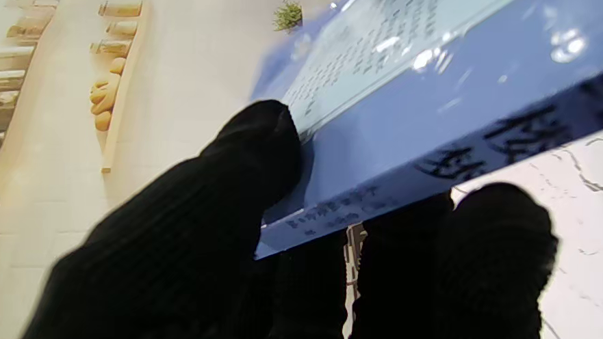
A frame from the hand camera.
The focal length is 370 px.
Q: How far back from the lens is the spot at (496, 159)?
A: approx. 68 mm
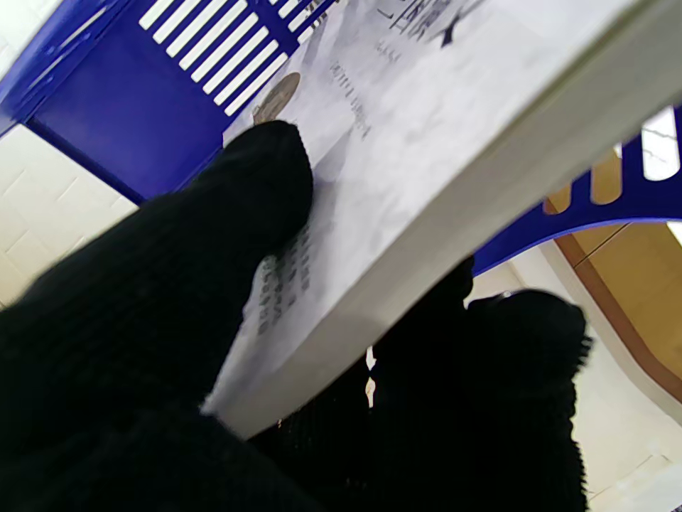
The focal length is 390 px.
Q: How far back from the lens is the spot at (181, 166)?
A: approx. 229 mm
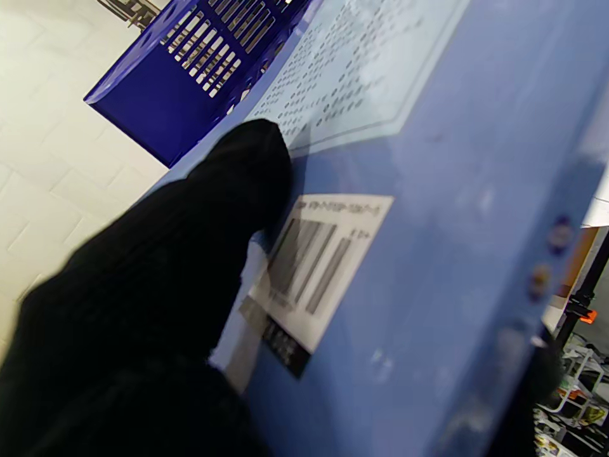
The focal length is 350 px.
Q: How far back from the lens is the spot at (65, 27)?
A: approx. 585 mm
